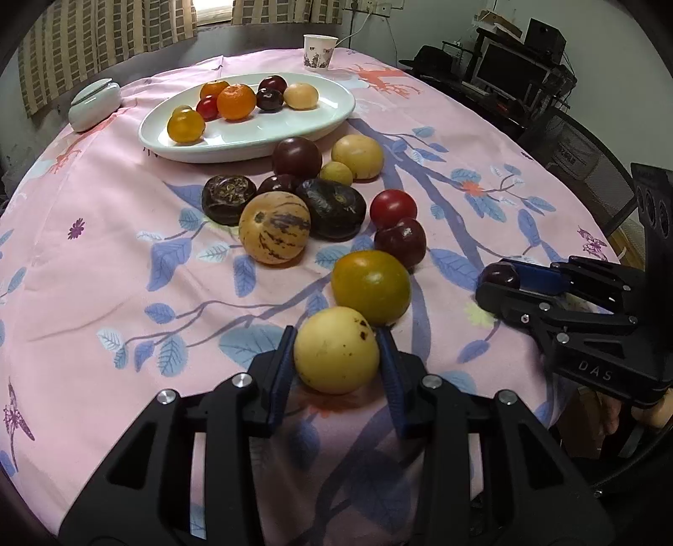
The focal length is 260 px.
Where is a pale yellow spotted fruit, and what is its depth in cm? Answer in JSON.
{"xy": [336, 358], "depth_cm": 9.1}
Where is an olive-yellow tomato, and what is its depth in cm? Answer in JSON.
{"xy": [370, 288], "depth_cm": 11.9}
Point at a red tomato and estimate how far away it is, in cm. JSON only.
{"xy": [393, 206], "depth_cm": 16.2}
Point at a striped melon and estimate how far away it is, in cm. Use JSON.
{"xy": [274, 227], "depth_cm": 12.8}
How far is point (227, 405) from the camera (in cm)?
6.3
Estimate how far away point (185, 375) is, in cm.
10.7
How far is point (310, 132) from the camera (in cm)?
19.4
